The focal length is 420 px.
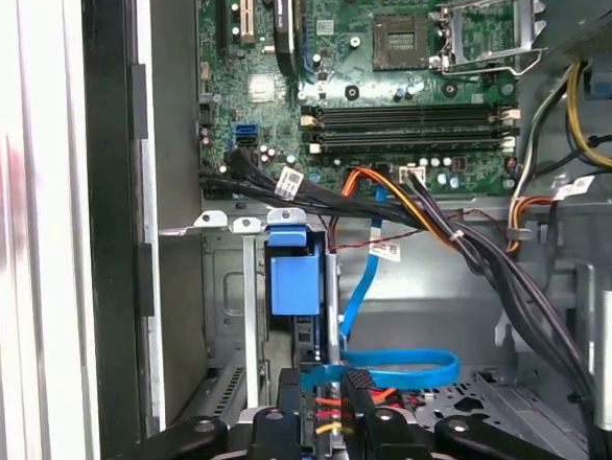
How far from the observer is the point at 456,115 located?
12.32 inches

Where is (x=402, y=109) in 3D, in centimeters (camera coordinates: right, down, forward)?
(7.3, -9.2, 31.6)

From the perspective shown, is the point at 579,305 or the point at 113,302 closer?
the point at 113,302

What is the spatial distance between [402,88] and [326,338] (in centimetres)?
21.1

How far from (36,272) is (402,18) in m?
0.371

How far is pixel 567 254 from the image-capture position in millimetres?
262

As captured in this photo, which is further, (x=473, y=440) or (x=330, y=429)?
(x=330, y=429)

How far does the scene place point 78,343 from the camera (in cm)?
35.4

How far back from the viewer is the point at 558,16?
0.901ft

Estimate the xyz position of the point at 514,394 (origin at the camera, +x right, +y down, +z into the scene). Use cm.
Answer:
(15.6, 12.3, 31.1)

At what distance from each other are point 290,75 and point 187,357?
21.1 centimetres

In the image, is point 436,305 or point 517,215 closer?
point 517,215

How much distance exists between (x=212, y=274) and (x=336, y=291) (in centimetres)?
17.1

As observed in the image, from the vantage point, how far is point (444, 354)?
0.210 meters

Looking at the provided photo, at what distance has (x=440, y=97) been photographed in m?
0.321

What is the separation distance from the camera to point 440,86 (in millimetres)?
321

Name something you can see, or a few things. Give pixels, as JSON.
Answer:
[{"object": "blue flat cable", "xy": [414, 377]}]

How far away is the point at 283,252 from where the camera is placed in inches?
7.37
